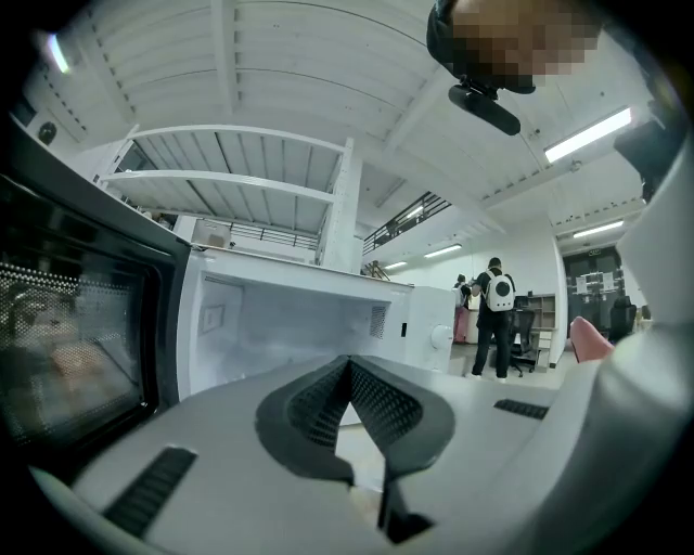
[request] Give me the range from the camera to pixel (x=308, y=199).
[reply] 2.9 ft.
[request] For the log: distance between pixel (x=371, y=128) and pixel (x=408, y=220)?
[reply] 11.3 ft.
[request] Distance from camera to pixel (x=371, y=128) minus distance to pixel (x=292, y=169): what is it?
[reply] 1.3 ft.
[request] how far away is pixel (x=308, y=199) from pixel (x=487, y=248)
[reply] 13.3 ft.
